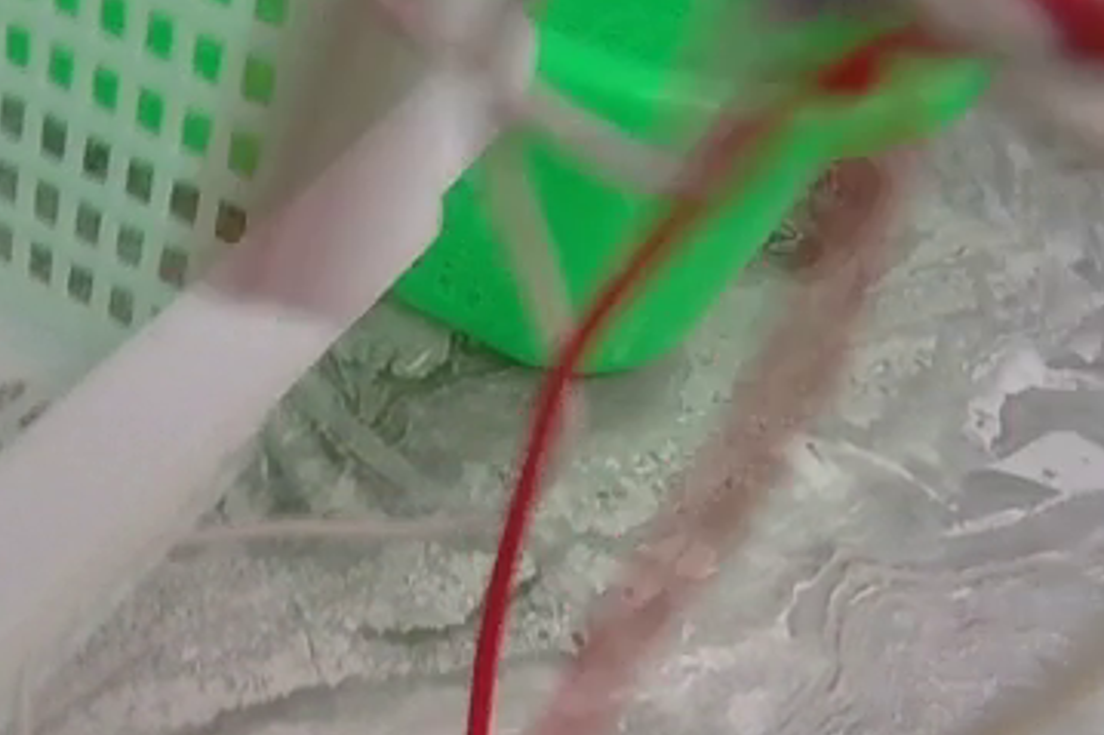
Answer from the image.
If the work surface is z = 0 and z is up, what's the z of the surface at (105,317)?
It's 18mm up.
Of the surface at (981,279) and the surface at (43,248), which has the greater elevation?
The surface at (43,248) is higher.
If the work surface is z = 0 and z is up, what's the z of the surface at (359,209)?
Its height is 105mm.
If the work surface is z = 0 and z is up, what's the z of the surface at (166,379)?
It's 105mm up.
